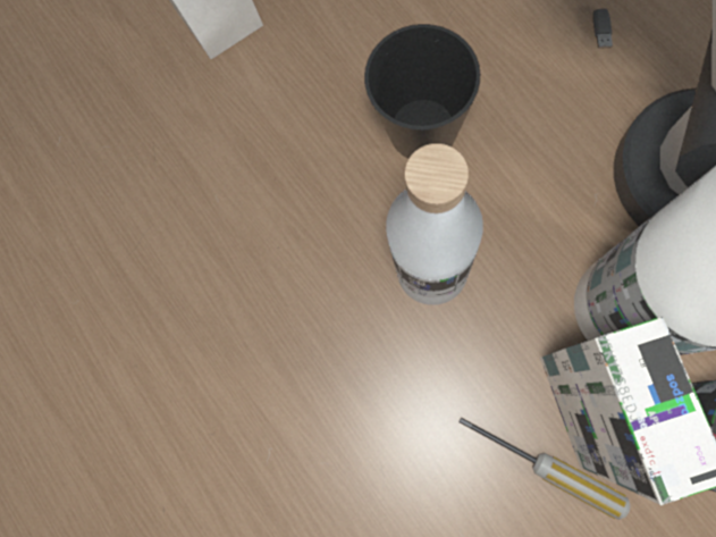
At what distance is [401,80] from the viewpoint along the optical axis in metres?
0.511

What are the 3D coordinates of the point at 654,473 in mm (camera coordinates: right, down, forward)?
(150, 104, 312)

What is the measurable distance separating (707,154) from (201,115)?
1.360 ft

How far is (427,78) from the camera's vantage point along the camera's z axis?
516mm

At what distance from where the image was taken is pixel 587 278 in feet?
1.540

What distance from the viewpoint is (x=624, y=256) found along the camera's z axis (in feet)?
1.228

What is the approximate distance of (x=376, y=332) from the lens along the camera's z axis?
51.3cm

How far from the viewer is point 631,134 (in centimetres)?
48.8

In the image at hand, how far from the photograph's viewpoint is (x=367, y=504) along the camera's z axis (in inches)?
19.19

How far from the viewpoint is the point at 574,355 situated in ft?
1.257

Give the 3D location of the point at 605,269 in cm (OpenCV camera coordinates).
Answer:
(16.8, 0.1, 41.6)

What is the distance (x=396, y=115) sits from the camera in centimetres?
54.5

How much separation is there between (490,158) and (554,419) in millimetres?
222

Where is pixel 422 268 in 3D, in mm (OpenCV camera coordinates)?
(39, 0, 376)
